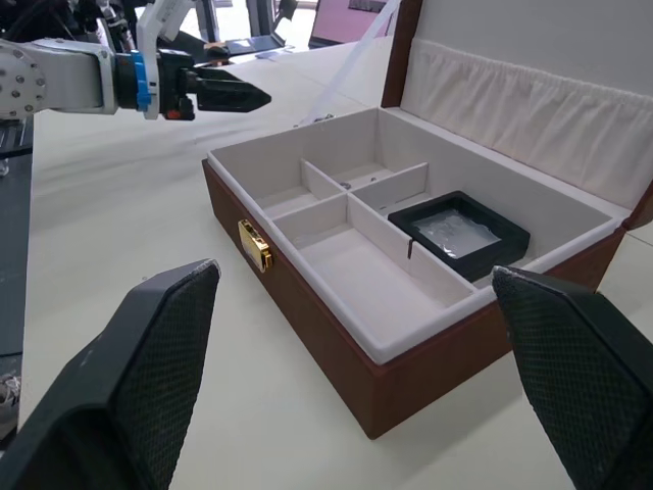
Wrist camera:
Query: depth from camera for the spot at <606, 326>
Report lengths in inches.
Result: Around 3 in
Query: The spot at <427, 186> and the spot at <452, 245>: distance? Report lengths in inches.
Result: Around 3 in
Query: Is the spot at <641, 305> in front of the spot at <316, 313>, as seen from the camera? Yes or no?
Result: No
